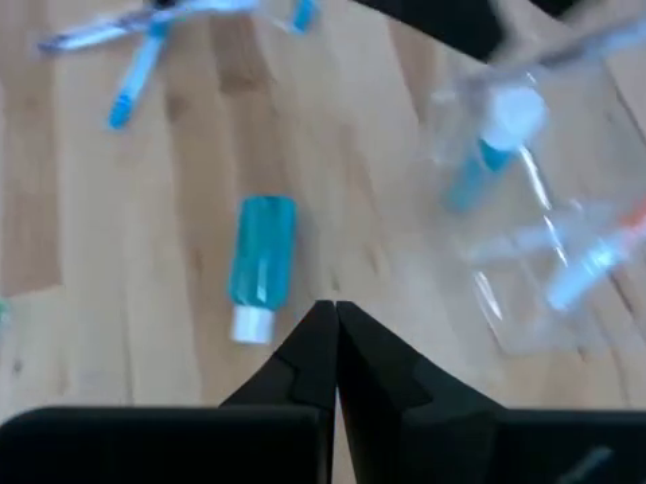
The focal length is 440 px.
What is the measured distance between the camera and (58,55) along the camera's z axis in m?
0.34

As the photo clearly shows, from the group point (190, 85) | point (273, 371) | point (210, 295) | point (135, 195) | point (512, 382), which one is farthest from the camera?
point (190, 85)

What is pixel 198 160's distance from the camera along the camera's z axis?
30.5 cm

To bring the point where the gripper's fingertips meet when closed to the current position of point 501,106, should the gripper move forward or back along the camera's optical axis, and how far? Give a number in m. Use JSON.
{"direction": "forward", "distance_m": 0.086}

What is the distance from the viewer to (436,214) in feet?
0.93

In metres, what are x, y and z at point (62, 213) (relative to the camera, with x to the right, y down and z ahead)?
(-0.187, -0.021, 0.299)

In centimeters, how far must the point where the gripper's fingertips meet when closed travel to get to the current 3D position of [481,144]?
14.4

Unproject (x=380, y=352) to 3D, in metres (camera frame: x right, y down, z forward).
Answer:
(0.010, 0.019, 0.076)

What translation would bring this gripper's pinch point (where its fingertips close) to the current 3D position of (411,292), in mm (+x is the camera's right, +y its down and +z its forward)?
(50, 12, 160)

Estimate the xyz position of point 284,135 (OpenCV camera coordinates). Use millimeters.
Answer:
(-27, -75, 306)

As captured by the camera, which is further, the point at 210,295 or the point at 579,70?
the point at 579,70

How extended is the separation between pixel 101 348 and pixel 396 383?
0.852ft

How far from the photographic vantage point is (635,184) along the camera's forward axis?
28.2 centimetres

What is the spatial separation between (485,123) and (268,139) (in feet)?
0.50

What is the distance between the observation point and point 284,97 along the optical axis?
315mm

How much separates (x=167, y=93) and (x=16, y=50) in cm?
14.7

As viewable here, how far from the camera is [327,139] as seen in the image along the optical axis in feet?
0.99

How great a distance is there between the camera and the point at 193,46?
0.33m

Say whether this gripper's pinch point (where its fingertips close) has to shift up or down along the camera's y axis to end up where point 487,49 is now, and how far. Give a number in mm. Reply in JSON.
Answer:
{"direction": "up", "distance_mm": 74}

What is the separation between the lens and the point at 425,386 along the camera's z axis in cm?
6.5

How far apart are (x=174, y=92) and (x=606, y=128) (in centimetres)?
30.0

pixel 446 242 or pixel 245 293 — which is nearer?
pixel 245 293

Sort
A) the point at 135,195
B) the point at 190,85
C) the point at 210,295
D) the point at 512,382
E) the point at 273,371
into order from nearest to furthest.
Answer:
1. the point at 273,371
2. the point at 512,382
3. the point at 210,295
4. the point at 135,195
5. the point at 190,85

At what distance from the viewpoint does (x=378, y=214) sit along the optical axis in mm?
286

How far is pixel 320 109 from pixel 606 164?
0.615 ft

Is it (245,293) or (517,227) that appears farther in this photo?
(517,227)

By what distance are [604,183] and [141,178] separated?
12.04 inches
